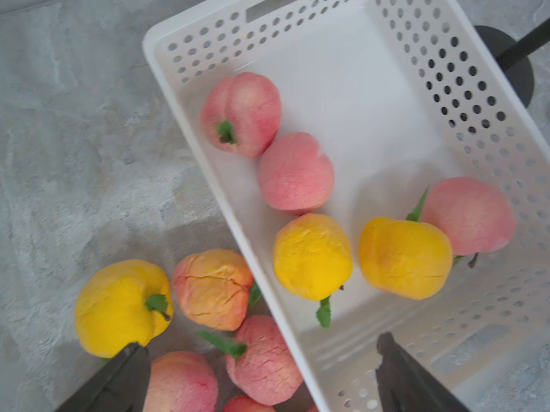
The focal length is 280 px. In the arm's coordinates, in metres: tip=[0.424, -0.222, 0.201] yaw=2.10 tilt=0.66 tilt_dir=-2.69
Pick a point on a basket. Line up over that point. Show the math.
Basket: pixel (440, 79)
Spot straight below the gripper: (256, 287)
Error right in the picture: about 0.181 m
Error up in the picture: about 0.180 m
Picture right, in the arm's axes = (cos(yaw), sin(yaw)) = (cos(2.10), sin(2.10)) = (-0.505, 0.863)
Picture up, in the arm's axes = (-sin(yaw), cos(yaw)) = (-0.863, -0.505)
Move = error right * picture right + error up * picture up = 0.181 * (-0.505, 0.863) + 0.180 * (-0.863, -0.505) = (-0.247, 0.065) m
Target = tip + move = (0.424, -0.222) + (-0.247, 0.065) = (0.177, -0.157) m
Distance to move = sqrt((-0.247)^2 + 0.065^2) = 0.255 m
Already lined up (within 0.02 m)? 0.255 >= 0.02, so no
